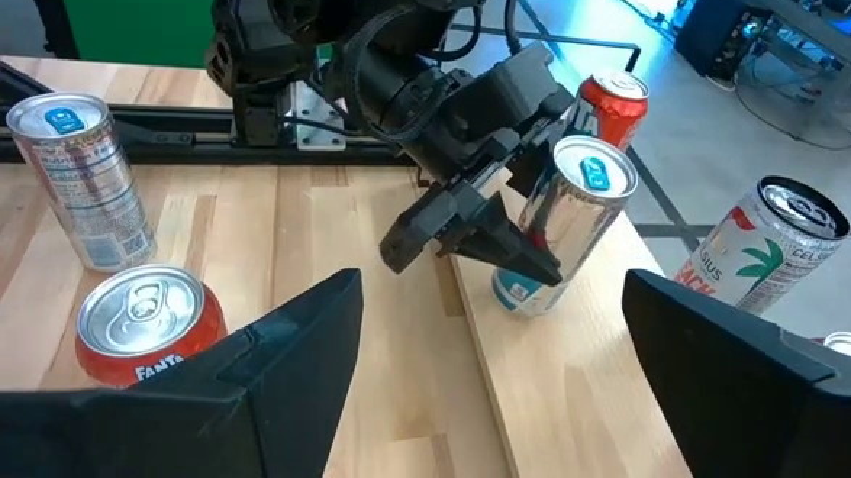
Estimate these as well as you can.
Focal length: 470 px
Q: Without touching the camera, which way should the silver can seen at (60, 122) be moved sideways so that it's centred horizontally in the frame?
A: right
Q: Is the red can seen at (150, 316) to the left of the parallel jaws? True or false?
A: true
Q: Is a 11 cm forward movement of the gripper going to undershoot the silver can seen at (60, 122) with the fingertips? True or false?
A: true
